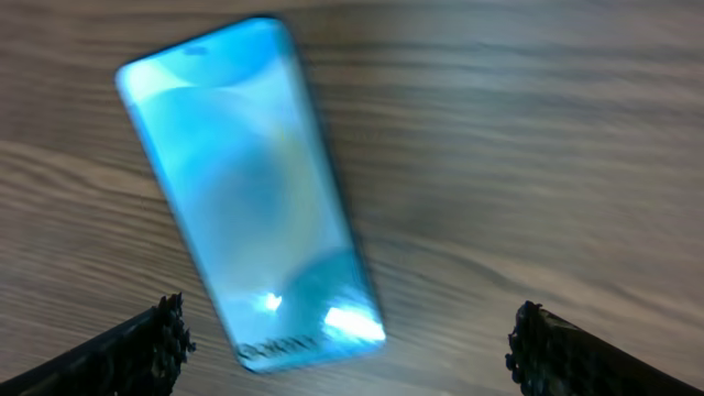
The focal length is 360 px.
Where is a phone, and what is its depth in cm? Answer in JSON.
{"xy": [213, 94], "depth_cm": 14.8}
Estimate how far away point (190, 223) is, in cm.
16.5
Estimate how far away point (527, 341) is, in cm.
9.7
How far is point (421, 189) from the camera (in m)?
0.16
